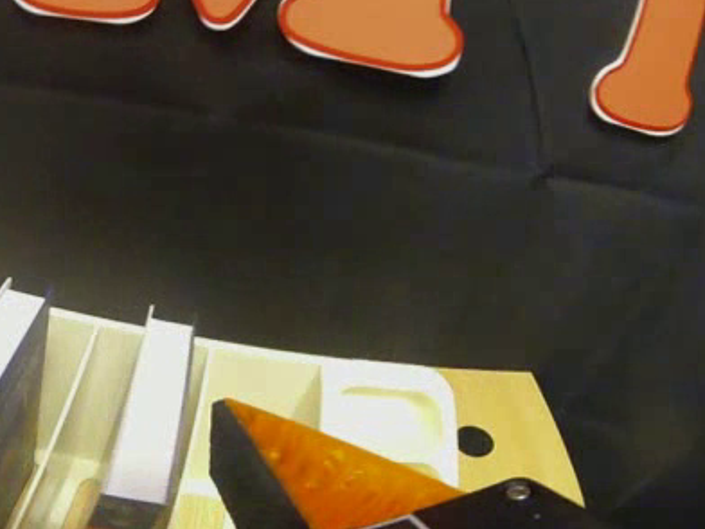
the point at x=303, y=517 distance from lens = 0.11 m
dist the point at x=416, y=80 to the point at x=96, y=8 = 0.26 m
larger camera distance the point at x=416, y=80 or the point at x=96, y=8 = The point at x=416, y=80
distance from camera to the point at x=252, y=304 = 0.61 m
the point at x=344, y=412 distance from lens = 0.38 m
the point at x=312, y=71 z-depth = 0.43 m
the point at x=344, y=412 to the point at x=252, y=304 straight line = 0.26 m
